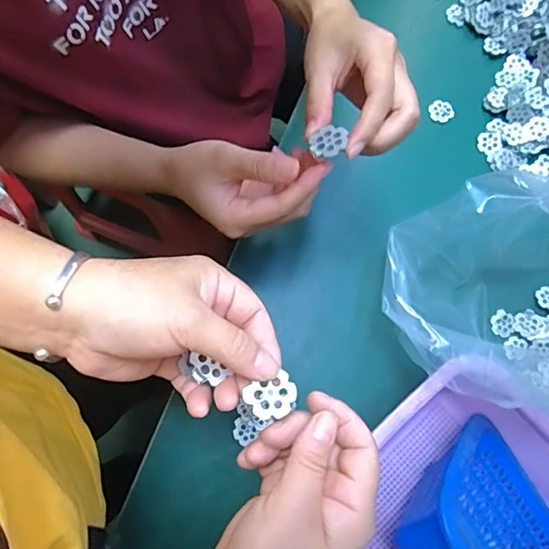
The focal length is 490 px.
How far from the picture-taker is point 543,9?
519 millimetres

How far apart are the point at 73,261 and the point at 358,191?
1.108 feet

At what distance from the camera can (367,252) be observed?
49.6 centimetres

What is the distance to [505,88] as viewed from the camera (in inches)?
20.80

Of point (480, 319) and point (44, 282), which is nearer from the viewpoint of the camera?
point (44, 282)

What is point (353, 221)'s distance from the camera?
500 mm

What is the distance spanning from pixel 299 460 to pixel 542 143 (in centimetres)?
44.9

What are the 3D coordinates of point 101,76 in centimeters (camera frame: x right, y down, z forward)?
(-14.5, -16.6, 40.9)

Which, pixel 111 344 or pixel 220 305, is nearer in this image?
pixel 111 344

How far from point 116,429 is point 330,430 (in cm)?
57.0

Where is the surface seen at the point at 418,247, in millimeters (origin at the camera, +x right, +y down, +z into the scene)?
(133, -25, 448)

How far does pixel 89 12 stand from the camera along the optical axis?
36.4 centimetres

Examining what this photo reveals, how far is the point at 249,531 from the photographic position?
0.230 metres

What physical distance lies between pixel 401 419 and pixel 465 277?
174mm

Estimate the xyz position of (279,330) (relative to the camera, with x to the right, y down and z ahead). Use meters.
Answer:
(0.005, 0.056, 0.487)

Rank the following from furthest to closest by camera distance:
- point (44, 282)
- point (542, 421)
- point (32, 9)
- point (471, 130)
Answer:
point (471, 130) → point (542, 421) → point (32, 9) → point (44, 282)

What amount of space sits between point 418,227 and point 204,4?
0.281m

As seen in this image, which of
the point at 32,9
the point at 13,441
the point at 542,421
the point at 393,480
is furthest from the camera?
the point at 393,480

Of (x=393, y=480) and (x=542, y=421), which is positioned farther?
(x=393, y=480)

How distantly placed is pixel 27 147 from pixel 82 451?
0.272 meters

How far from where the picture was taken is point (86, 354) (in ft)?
0.782

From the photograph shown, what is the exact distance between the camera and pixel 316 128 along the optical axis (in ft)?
1.026

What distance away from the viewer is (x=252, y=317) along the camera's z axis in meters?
0.270
